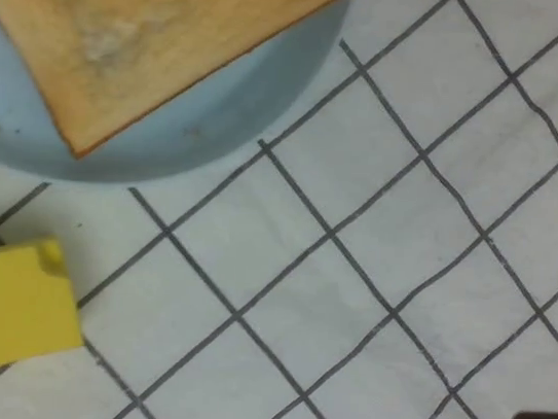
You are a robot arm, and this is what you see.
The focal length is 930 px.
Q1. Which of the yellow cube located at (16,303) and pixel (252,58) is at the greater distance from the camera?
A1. pixel (252,58)

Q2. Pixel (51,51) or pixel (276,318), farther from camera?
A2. pixel (276,318)

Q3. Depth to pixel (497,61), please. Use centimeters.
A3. 37.5 cm

